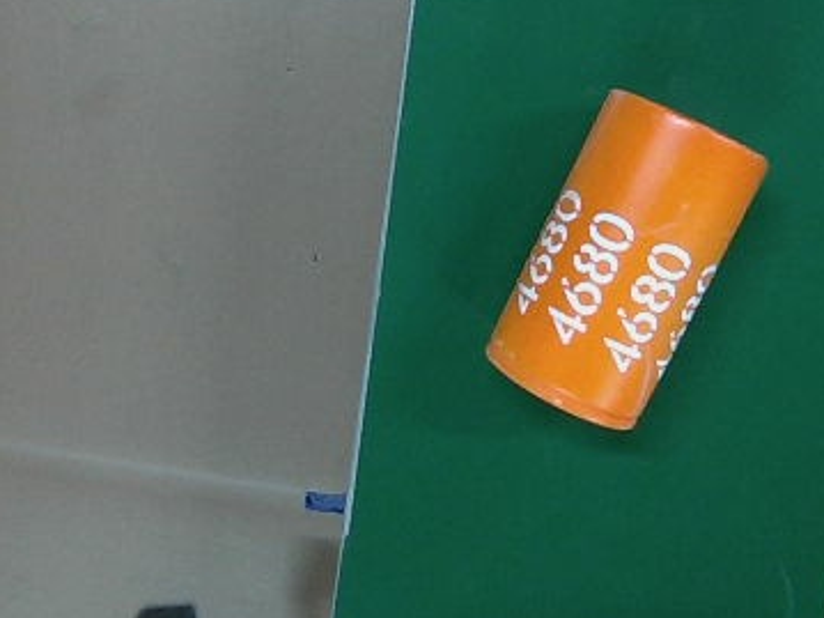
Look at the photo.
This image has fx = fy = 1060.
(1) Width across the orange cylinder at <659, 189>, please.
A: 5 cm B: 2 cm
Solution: A
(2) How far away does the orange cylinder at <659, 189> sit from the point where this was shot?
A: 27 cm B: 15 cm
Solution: A
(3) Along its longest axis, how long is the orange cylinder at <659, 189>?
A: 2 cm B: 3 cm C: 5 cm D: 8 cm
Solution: D
